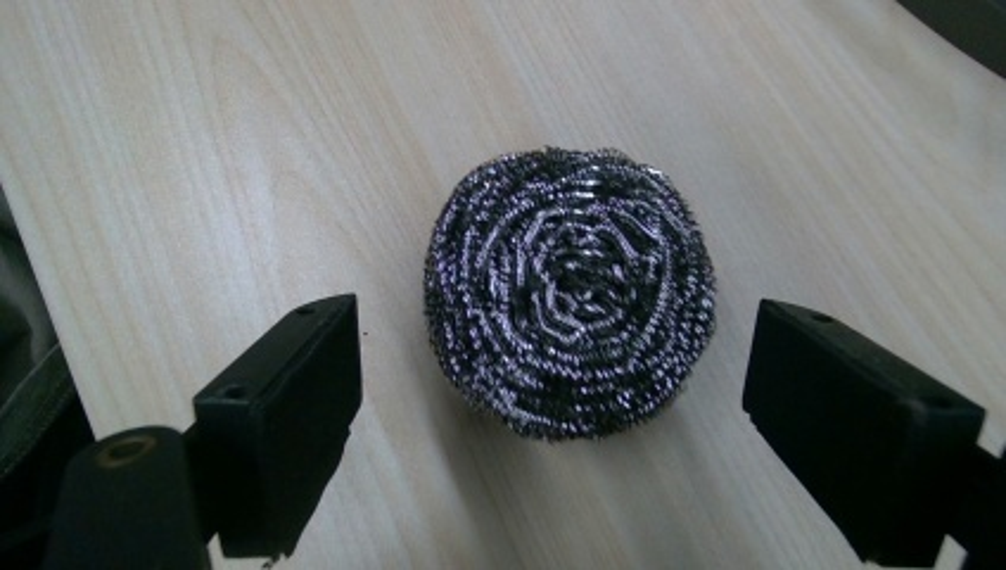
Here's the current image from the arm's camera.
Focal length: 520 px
Input: The steel wool scourer width? Tell me briefly.
Output: The physical width of the steel wool scourer comes out to 58 millimetres.
Input: From where this photo was taken, how far away is the steel wool scourer? Tell me briefly.
Output: From the viewpoint of this photo, the steel wool scourer is 102 millimetres away.
